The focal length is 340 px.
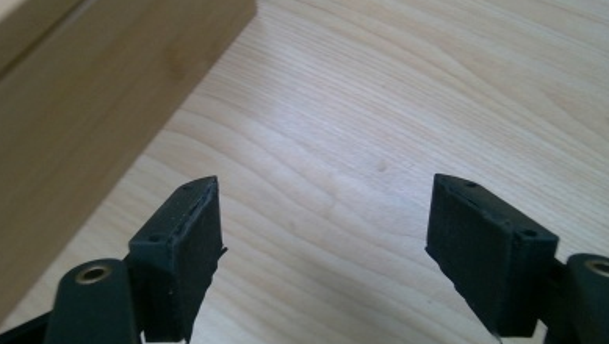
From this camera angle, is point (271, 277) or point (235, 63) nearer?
point (271, 277)

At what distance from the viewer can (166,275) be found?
0.066 metres

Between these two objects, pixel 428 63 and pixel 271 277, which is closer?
pixel 271 277

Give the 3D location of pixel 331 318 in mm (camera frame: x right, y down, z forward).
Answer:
(11, 62, 143)

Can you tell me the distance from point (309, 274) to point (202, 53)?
0.127 metres

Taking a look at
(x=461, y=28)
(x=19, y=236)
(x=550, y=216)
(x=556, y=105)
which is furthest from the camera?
(x=461, y=28)

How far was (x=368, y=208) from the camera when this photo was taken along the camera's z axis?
16.2 cm

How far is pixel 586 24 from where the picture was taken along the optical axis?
0.203m

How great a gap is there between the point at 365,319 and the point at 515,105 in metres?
0.136

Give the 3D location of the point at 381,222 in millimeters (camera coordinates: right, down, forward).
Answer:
(36, 24, 159)

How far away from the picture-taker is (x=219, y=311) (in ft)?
0.474

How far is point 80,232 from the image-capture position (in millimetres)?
158

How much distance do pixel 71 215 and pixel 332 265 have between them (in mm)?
120

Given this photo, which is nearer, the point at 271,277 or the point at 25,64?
the point at 25,64

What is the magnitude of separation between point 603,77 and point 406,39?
107mm

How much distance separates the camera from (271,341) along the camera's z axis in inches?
5.50

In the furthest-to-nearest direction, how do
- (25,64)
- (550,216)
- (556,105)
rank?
(556,105), (550,216), (25,64)

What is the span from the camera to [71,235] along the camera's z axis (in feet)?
0.510

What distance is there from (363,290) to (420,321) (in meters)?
0.026

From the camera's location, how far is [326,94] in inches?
7.35

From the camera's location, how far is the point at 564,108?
18.1 cm

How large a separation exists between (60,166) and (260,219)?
3.36 inches

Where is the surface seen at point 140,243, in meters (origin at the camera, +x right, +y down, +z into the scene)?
(-0.032, 0.014, 0.065)
